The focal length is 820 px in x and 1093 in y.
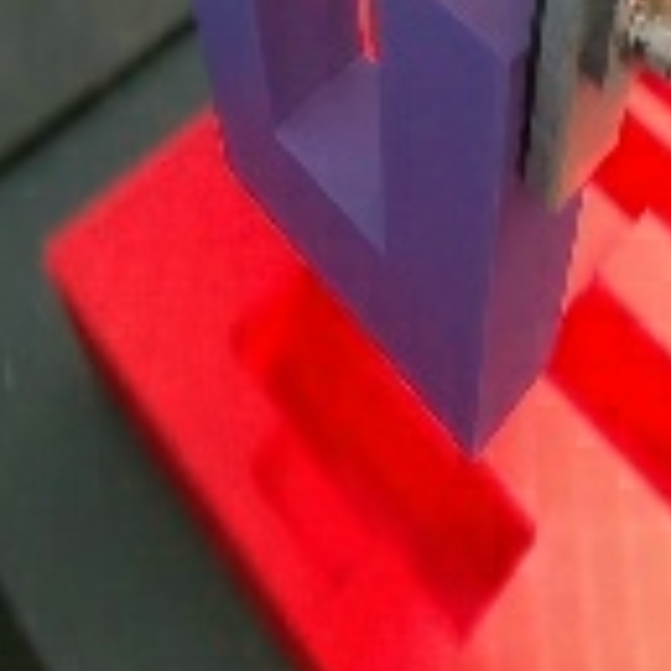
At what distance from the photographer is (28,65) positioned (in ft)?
1.21

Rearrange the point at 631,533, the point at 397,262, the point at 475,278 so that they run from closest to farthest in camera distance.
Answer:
1. the point at 475,278
2. the point at 397,262
3. the point at 631,533

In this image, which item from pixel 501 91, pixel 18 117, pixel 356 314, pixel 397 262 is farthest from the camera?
pixel 18 117

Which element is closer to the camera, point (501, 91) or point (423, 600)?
point (501, 91)

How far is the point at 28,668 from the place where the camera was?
27.8 cm

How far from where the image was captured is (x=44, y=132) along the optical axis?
37.8 cm

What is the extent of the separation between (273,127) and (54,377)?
16.4 centimetres

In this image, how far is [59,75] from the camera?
374 millimetres

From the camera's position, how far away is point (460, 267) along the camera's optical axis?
0.524 ft

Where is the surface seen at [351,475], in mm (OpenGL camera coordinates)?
(7, -38, -304)

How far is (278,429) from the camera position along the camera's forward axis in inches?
10.14

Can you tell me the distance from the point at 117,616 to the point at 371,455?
95 mm

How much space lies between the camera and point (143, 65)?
15.58 inches

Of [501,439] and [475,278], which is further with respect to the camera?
[501,439]

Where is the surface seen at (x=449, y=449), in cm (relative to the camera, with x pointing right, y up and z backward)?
(3.8, -2.8, -27.0)

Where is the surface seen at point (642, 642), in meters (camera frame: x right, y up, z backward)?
(0.086, -0.065, -0.226)

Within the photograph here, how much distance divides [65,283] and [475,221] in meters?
0.18

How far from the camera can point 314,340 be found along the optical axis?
0.30 meters

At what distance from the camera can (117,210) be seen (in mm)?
293

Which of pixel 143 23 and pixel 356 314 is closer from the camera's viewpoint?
pixel 356 314

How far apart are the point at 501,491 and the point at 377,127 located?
0.317 feet

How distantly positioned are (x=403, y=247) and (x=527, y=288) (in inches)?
1.09

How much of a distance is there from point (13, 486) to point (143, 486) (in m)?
0.05
